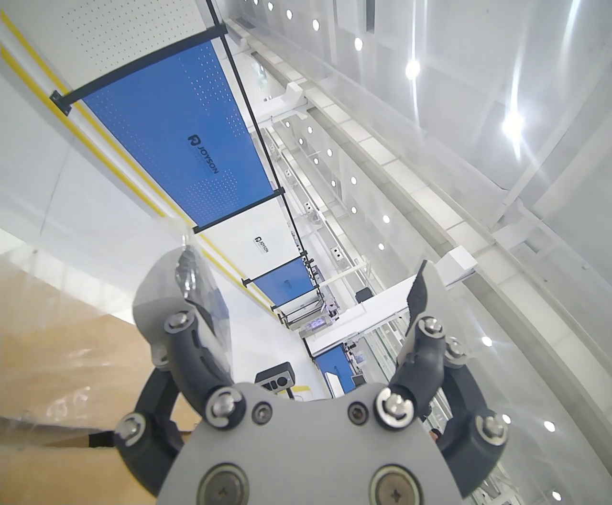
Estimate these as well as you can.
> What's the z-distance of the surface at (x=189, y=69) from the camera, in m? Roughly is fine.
1.47
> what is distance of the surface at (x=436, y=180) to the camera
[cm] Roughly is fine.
710
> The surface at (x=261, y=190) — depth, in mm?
2419
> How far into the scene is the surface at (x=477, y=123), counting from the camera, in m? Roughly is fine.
5.50
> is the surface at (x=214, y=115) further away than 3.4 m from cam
No
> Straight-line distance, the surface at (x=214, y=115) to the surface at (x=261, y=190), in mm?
824
